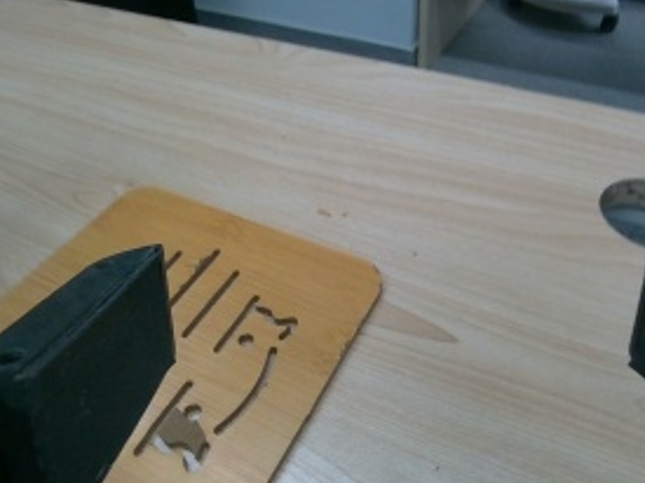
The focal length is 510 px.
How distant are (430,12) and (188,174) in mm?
1317

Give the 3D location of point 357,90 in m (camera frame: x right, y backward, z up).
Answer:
(0.023, -0.318, 0.095)

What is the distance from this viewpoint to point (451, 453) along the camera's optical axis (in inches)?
6.31

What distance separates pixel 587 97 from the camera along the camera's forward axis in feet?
4.356

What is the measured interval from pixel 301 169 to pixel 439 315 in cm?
11.2

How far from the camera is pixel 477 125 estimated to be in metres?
0.281

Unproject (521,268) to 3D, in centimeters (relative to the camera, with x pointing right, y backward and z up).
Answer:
(8.4, -20.9, -1.1)

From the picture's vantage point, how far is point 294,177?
263mm

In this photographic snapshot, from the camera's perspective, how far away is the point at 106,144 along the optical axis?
29.8cm

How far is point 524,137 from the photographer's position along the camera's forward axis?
0.886 feet

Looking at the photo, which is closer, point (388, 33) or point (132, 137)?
point (132, 137)

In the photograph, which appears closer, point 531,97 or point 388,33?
point 531,97

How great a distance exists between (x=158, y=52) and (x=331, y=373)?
0.293 m

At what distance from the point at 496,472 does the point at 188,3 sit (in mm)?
1577

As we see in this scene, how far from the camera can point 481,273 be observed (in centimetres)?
20.9

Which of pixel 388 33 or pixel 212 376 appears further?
pixel 388 33

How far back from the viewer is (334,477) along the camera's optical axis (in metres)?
0.159

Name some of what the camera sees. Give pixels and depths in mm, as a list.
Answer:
- coaster (320,277): 211 mm
